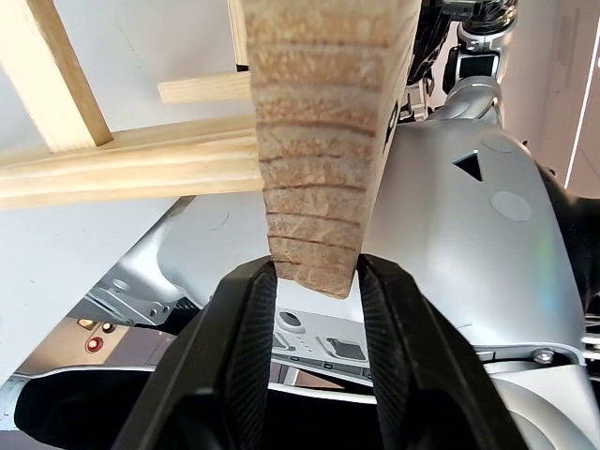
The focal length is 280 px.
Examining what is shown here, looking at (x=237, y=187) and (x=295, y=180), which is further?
(x=237, y=187)

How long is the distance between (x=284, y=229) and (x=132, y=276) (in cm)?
27.3

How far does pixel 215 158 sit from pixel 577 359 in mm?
175

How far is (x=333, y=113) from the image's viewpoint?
2.48 inches

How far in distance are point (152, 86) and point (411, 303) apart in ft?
1.069

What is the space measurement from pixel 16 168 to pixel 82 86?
0.050m

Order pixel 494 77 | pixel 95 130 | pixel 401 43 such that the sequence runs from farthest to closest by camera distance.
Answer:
pixel 494 77 → pixel 95 130 → pixel 401 43

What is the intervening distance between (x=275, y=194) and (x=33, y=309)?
0.238 metres

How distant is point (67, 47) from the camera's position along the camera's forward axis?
0.103m

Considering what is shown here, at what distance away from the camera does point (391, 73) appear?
0.058 meters

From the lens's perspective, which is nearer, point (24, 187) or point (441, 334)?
point (441, 334)

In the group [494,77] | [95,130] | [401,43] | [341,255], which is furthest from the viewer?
[494,77]

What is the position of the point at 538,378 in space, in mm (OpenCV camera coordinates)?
(106, 62, 131)

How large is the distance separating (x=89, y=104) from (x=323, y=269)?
0.116 m

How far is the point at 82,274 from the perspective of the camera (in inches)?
9.27

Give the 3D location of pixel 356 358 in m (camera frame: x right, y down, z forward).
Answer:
(0.032, 0.077, 0.192)

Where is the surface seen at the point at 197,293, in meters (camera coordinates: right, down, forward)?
(-0.084, 0.038, 0.215)

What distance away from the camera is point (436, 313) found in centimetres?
6.5

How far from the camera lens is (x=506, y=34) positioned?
31.3 centimetres

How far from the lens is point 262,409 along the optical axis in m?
0.073

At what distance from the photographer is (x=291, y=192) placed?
0.076 meters

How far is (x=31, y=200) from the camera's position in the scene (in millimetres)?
128

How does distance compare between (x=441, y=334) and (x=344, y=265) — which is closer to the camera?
(x=441, y=334)
